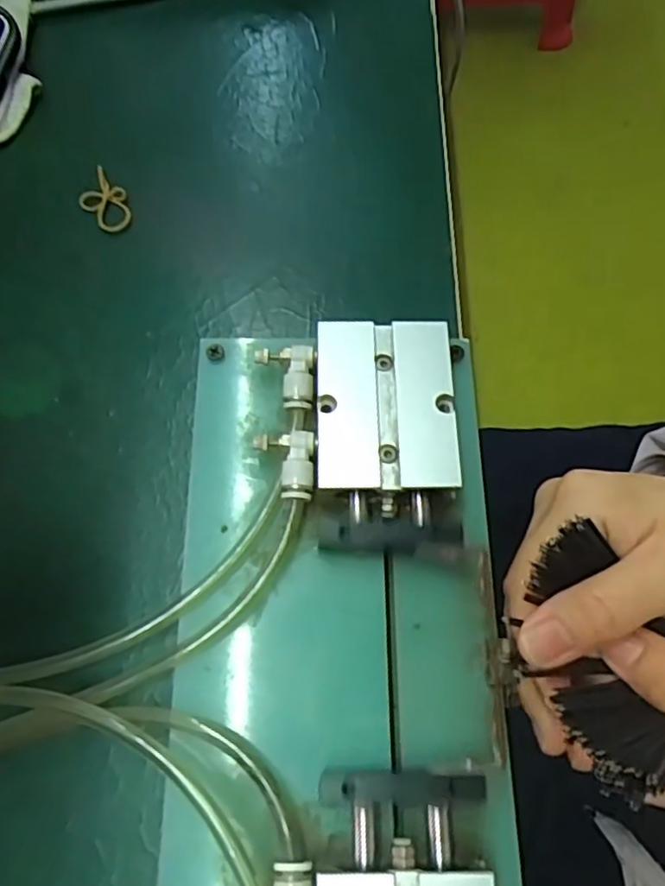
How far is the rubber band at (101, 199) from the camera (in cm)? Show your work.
Edge pixels: (83, 191), (124, 231)
True span ~ 2.9 cm
Apparent span = sqrt((124 - 83)**2 + (231 - 191)**2) = 57 px
Focal length ~ 650 px
Distance = focal length * true span / apparent span = 650 * 2.9 / 57 = 33.1 cm
